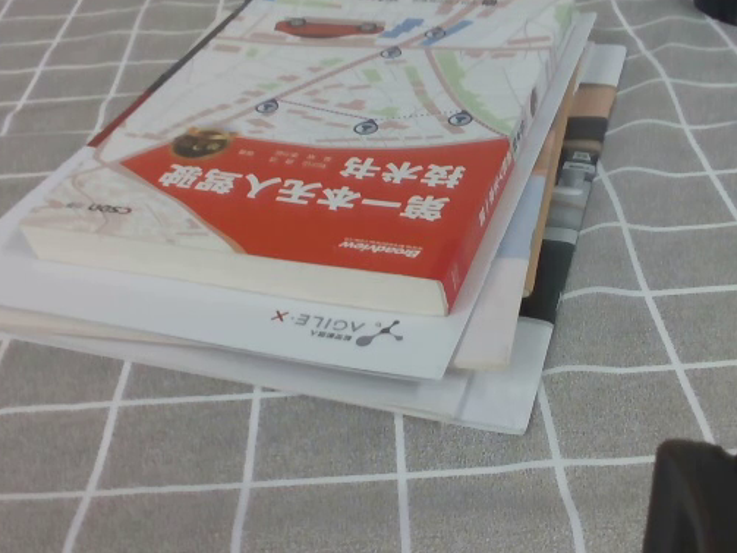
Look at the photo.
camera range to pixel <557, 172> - 397 millimeters
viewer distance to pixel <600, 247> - 357 millimeters
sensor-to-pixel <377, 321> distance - 307 millimeters
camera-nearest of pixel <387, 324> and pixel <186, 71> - pixel <387, 324>
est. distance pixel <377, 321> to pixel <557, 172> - 137 millimeters
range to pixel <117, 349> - 327 millimeters
